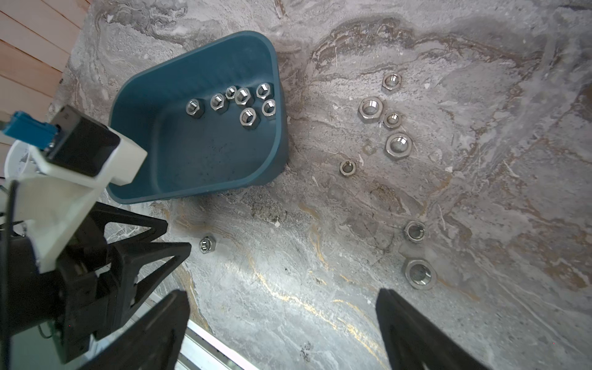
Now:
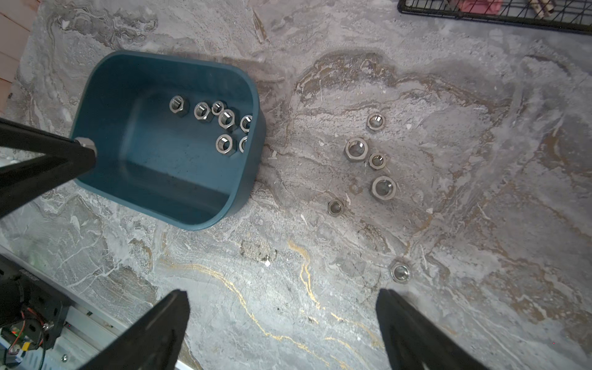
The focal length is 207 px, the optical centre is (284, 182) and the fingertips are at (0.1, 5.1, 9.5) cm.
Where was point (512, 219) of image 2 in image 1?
[545, 176]
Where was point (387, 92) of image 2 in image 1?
[404, 54]
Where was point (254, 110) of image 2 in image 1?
[274, 73]
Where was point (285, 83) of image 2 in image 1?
[302, 52]
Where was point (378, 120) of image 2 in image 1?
[394, 80]
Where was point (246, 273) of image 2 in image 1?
[256, 233]
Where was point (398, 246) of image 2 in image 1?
[414, 206]
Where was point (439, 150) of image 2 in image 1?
[460, 108]
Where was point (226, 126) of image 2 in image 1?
[244, 102]
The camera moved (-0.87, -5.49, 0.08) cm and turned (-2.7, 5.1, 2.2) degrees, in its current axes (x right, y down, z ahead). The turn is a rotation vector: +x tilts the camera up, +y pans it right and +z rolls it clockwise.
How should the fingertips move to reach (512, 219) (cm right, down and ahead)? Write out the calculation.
Same point in image 1: (545, 176)
Lens distortion: small
Corrected for the turn = (545, 176) rotated by (2.7, -5.1, -2.2) degrees = (502, 159)
Parallax in y = 159 − 219 = -60 px
Pixels from centre = 159 − 182 = -23 px
Depth = (focal length × move down − pixels from centre × move ahead) ÷ parallax = (207 × (-5.49) − (-23) × 0.08) ÷ (-60) = (-1136.43 − (-1.84)) ÷ (-60) = -1134.59 ÷ (-60) = 18.9 cm
Right of the camera ≈ 20.9 cm
Down from the camera ≈ 3.2 cm
Offset = (right, down, depth) − fingertips = (20.9, 3.2, 18.9) − (0.1, 5.1, 9.5) = (20.8, -1.9, 9.4) cm
Would the fingertips close on that exact spot? no
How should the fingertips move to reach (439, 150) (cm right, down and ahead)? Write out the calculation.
Same point in image 1: (460, 108)
Lens distortion: small
Corrected for the turn = (460, 108) rotated by (2.7, -5.1, -2.2) degrees = (430, 96)
Parallax in y = 96 − 150 = -54 px
Pixels from centre = 96 − 182 = -86 px
Depth = (focal length × move down − pixels from centre × move ahead) ÷ parallax = (207 × (-5.49) − (-86) × 0.08) ÷ (-54) = (-1136.43 − (-6.88)) ÷ (-54) = -1129.55 ÷ (-54) = 20.9 cm
Right of the camera ≈ 15.7 cm
Down from the camera ≈ -3.0 cm
Offset = (right, down, depth) − fingertips = (15.7, -3.0, 20.9) − (0.1, 5.1, 9.5) = (15.6, -8.1, 11.4) cm
Would the fingertips close on that exact spot? no
